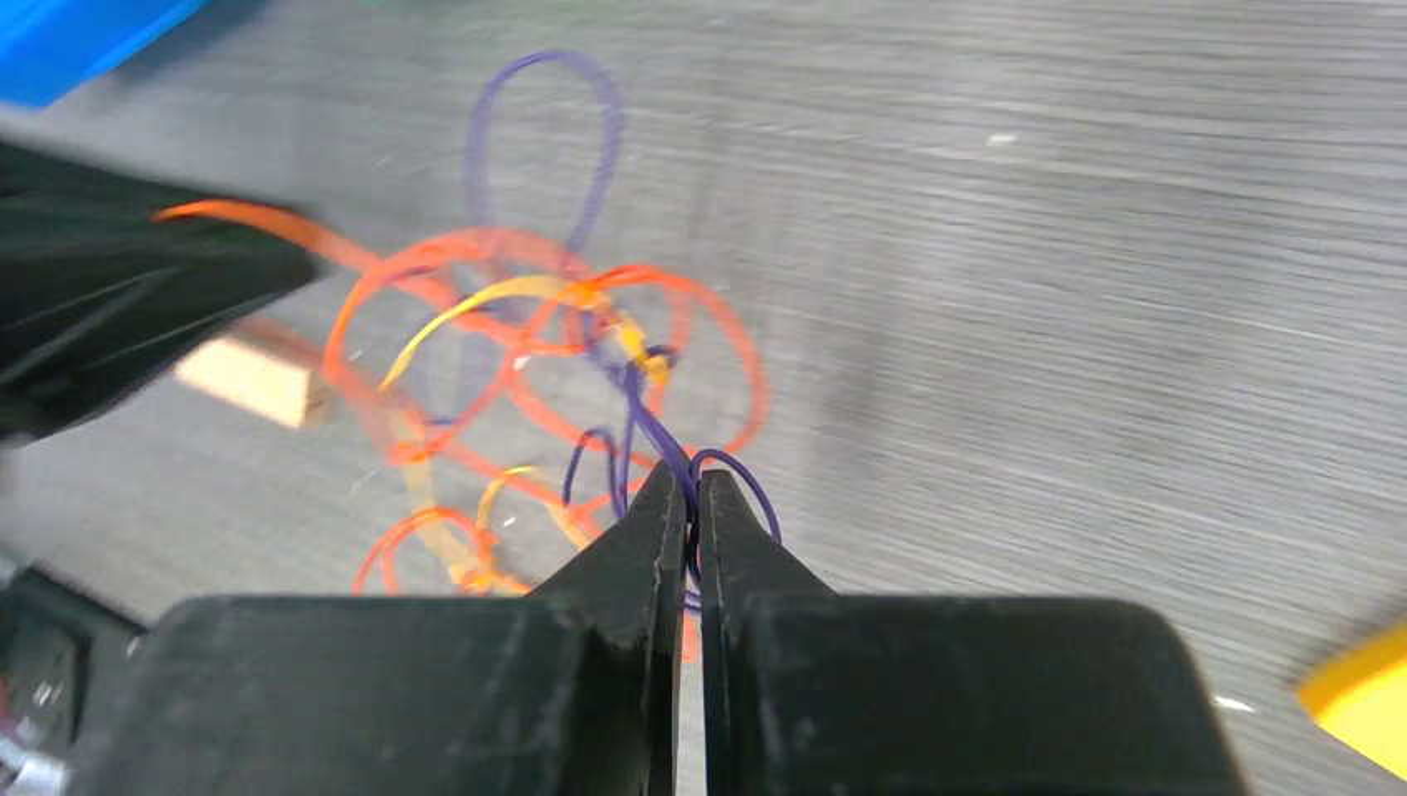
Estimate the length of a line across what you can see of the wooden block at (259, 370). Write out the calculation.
Physical size ≈ 3.6 cm
Endpoints: (243, 409), (277, 330)
Apparent size = sqrt((277 - 243)^2 + (409 - 330)^2) = 86 px
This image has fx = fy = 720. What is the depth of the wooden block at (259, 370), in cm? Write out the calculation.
Depth = focal length * physical size / apparent size = 720 * 3.6 / 86 = 30.1 cm
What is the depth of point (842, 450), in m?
0.225
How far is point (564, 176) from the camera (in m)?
0.247
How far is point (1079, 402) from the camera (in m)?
0.199
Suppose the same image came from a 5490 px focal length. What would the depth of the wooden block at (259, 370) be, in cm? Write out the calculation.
Depth = focal length * physical size / apparent size = 5490 * 3.6 / 86 = 229.8 cm
